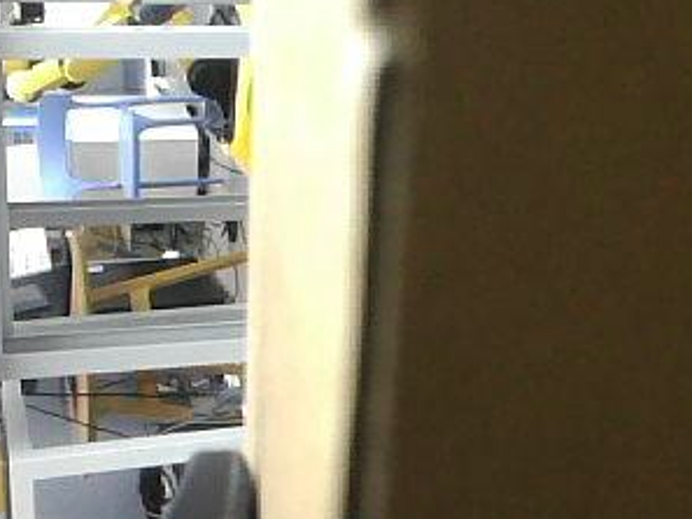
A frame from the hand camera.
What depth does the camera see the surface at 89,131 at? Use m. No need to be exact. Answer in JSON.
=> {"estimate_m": 3.8}
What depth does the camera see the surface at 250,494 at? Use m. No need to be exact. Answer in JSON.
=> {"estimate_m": 0.1}
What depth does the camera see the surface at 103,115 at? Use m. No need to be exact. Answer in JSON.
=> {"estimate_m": 3.9}
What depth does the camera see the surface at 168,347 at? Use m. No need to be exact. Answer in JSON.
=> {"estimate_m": 2.1}
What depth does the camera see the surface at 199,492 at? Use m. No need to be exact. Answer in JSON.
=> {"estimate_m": 0.1}
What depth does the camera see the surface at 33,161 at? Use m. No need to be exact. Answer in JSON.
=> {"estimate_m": 3.9}
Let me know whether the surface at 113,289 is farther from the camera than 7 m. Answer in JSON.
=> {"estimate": false}
